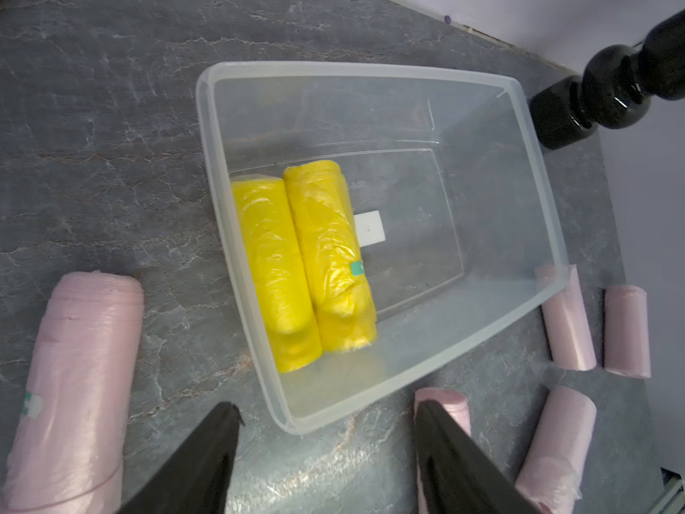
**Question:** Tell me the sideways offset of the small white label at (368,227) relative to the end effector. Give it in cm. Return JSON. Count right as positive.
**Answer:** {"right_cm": 4.9}

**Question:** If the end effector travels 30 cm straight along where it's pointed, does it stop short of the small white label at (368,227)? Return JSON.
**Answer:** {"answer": false}

